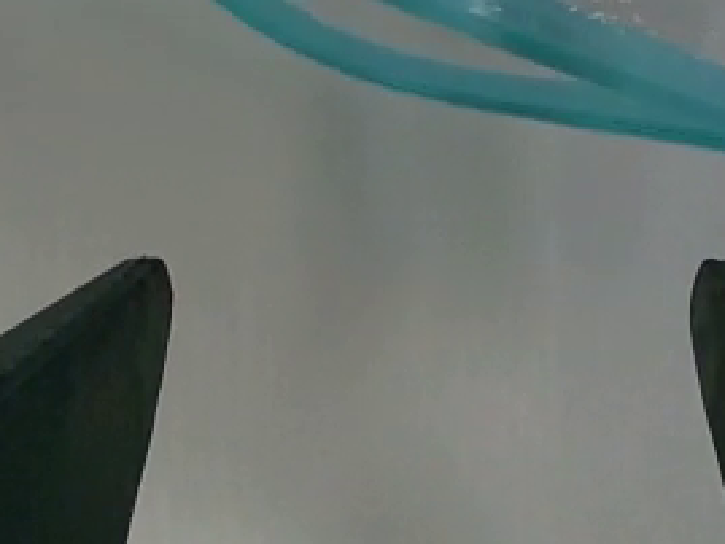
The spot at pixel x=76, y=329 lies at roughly 0.118 m from the camera.
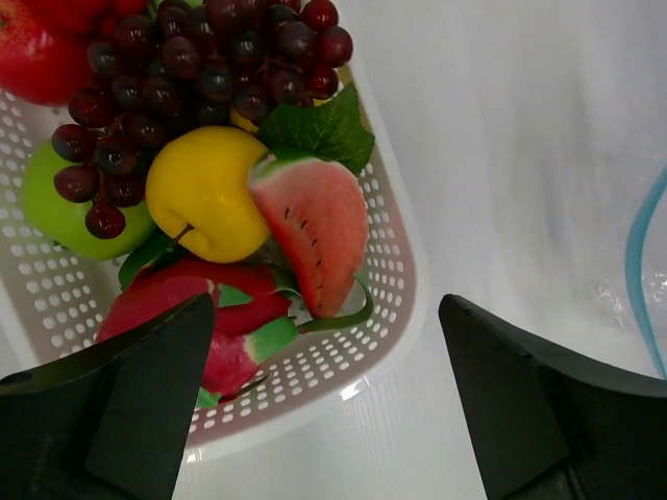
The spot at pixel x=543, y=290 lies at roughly 0.371 m from the camera.
